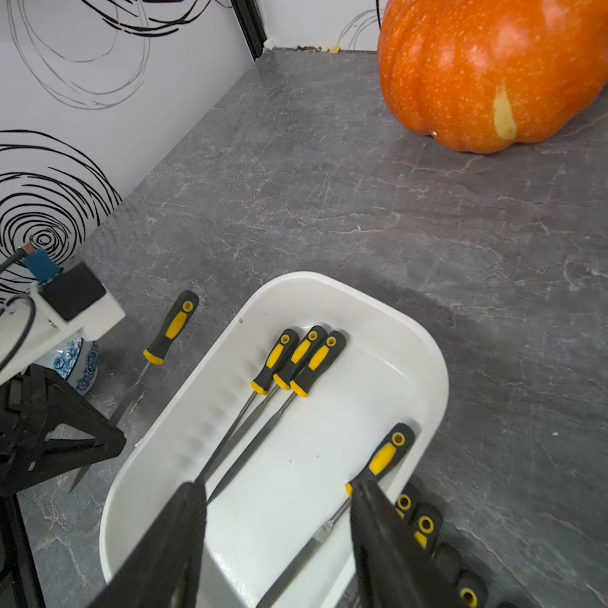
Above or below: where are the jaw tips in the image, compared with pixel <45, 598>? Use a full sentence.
The jaw tips appear above pixel <45, 598> in the image.
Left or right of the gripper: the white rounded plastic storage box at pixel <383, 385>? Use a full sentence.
The white rounded plastic storage box at pixel <383, 385> is positioned to the gripper's right.
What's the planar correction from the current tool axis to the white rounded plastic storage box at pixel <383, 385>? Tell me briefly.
Move 8.3 cm right and 8.9 cm down.
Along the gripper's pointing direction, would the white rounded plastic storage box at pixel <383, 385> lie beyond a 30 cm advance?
no
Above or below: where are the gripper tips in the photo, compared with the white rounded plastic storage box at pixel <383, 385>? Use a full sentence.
In the photo, the gripper tips are below the white rounded plastic storage box at pixel <383, 385>.
